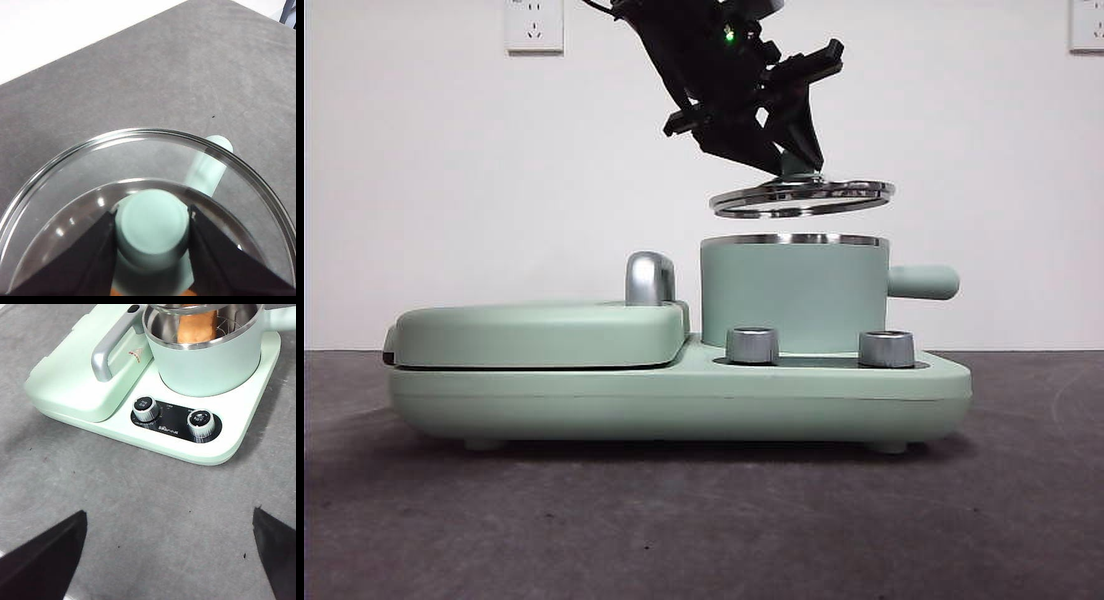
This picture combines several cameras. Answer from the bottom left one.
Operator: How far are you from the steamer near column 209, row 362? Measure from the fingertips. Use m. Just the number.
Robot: 0.261
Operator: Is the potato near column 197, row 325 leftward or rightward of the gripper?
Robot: right
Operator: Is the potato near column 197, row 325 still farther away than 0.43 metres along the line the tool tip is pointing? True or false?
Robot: false
